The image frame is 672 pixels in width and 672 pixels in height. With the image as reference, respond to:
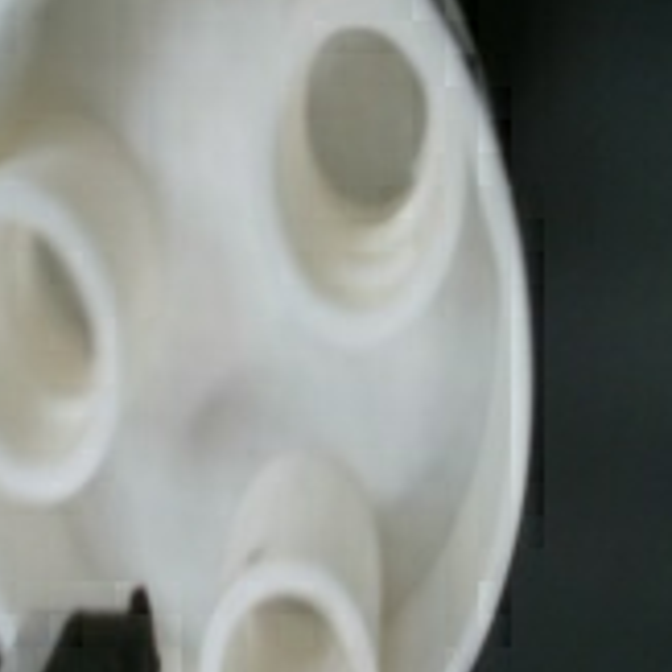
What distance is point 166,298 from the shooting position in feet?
0.41

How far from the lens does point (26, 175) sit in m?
0.10

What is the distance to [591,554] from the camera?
0.472ft

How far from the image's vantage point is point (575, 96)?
4.73 inches

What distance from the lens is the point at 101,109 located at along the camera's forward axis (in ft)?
0.39

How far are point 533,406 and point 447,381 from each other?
0.081ft

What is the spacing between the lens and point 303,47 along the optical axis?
0.09 metres

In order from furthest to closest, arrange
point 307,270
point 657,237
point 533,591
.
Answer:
point 533,591 > point 657,237 > point 307,270

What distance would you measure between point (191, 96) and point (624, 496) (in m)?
0.10

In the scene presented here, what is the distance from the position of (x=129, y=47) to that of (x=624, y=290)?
98 mm

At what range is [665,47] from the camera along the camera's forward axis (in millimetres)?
116

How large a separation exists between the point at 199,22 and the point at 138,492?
0.186 feet

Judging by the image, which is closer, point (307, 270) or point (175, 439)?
point (307, 270)

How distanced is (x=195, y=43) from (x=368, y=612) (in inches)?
2.53

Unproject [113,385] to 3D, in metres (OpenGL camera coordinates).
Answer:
(-0.036, -0.004, -0.110)

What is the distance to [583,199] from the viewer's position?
125 millimetres

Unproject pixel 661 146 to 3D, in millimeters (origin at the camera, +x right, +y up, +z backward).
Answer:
(62, 20, -121)

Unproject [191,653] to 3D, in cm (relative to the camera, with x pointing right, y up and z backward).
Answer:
(-3.1, -3.8, -14.4)

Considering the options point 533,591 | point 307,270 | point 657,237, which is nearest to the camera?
point 307,270

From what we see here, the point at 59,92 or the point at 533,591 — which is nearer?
the point at 59,92

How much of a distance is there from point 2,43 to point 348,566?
2.92 inches

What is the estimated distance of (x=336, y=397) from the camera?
128 millimetres
